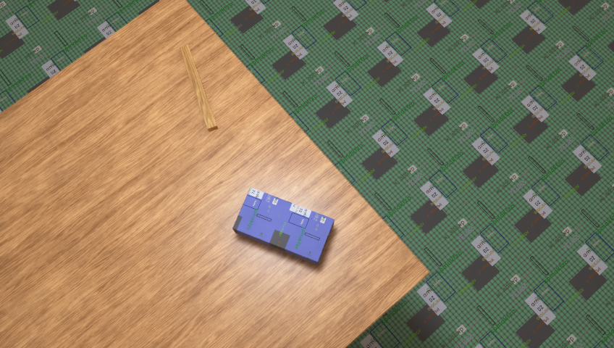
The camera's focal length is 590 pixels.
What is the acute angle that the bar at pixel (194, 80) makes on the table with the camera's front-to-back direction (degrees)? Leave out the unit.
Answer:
19
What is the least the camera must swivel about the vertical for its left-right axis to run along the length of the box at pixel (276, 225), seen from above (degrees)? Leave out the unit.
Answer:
22
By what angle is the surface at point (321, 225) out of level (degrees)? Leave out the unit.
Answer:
0
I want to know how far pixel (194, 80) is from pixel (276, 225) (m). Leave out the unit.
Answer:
0.37
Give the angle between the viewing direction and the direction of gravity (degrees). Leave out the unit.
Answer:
16
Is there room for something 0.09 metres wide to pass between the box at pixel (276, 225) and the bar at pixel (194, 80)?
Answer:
Yes.
